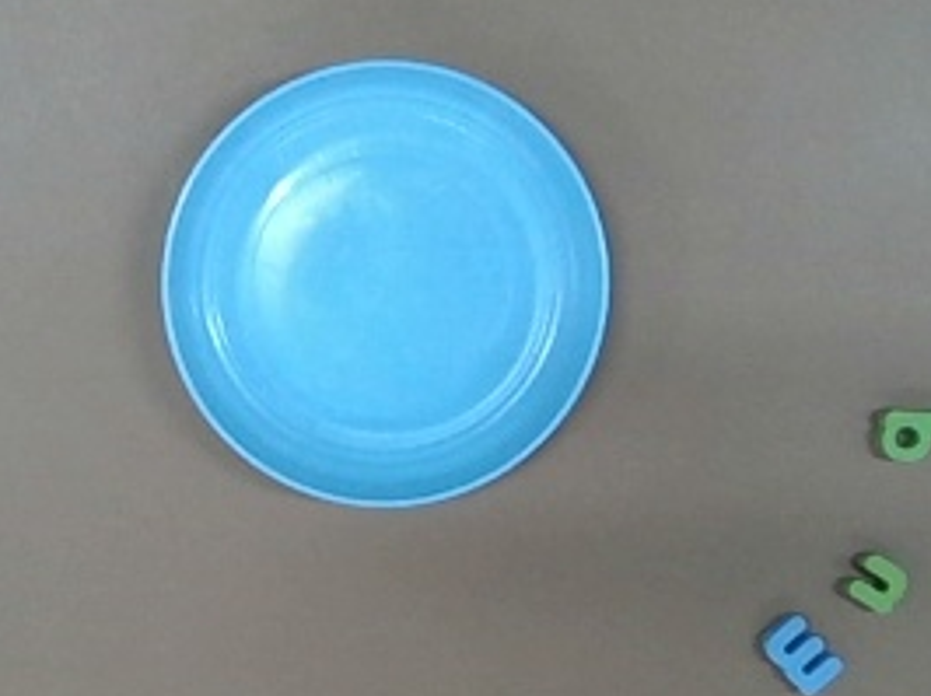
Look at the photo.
### How far is the blue plate at (x=383, y=260) from me, looking through this camera in metres?
~0.625 metres

### the blue plate at (x=383, y=260) how wide
[metres]
~0.200 metres

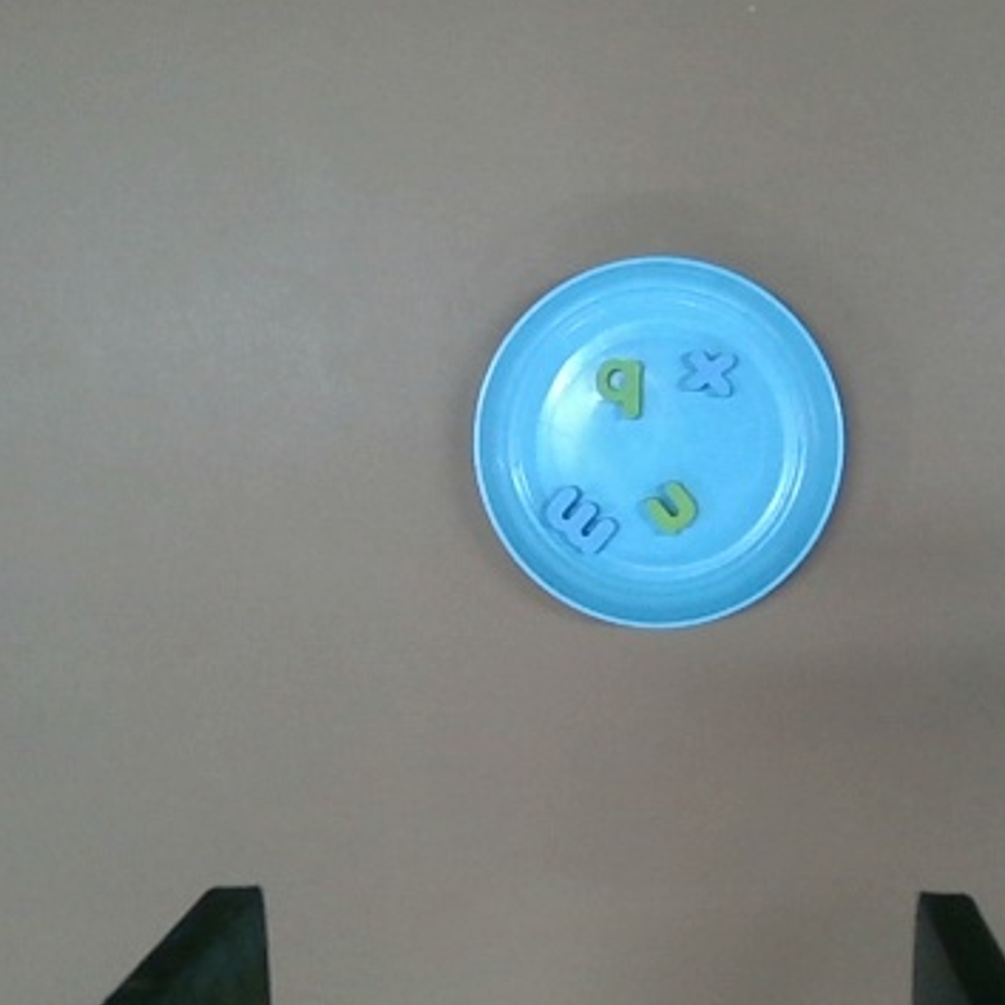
### How far is the blue plate at (x=660, y=427) from me, looking through this camera in metres?
~0.613 metres

